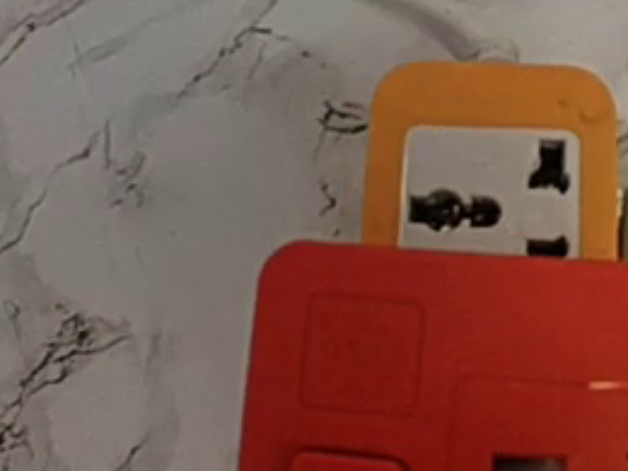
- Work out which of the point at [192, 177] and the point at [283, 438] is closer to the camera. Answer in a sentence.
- In the comparison between the point at [192, 177] and the point at [283, 438], the closer to the camera is the point at [283, 438].
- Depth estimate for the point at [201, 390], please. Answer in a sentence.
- From where the picture was taken, the point at [201, 390] is about 7.8 inches away.
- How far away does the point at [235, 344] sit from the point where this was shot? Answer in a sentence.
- The camera is separated from the point at [235, 344] by 7.8 inches.
